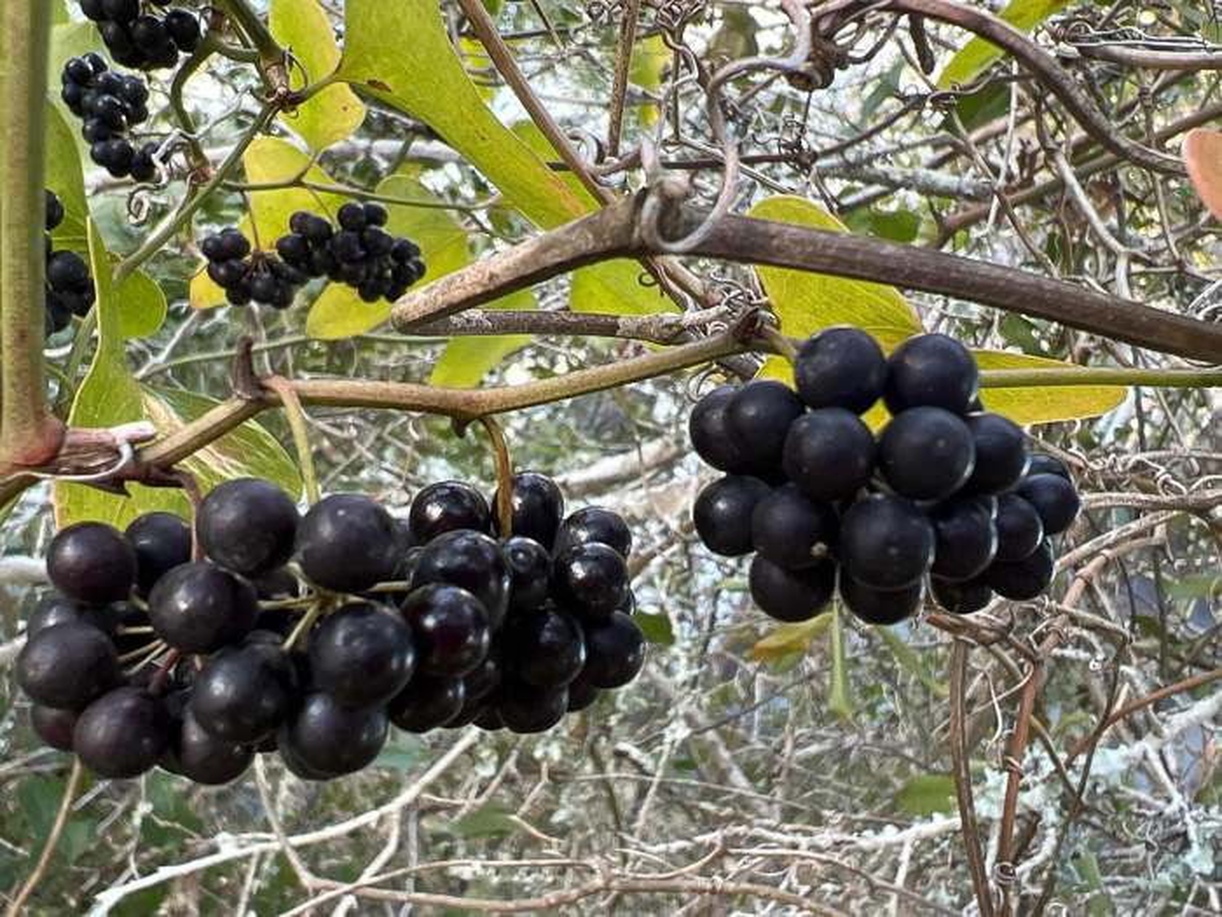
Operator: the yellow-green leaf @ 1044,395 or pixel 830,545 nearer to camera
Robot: pixel 830,545
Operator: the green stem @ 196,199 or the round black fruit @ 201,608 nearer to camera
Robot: round black fruit
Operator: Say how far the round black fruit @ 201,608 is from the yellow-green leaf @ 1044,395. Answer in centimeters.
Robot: 7.4
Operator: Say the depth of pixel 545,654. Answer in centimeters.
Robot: 13.0
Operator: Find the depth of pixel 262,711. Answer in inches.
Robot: 4.6
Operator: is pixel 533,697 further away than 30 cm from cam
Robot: No
